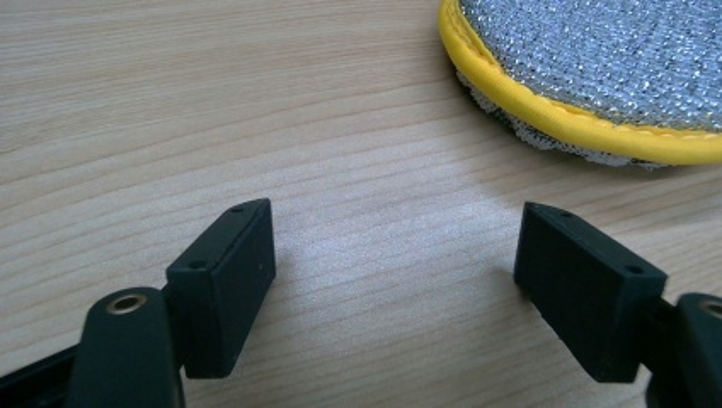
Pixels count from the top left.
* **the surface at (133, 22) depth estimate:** 16cm
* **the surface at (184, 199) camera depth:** 12cm
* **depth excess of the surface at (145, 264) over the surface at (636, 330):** 4cm
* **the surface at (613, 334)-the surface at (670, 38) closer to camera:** the surface at (613, 334)
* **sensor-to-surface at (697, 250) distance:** 11cm
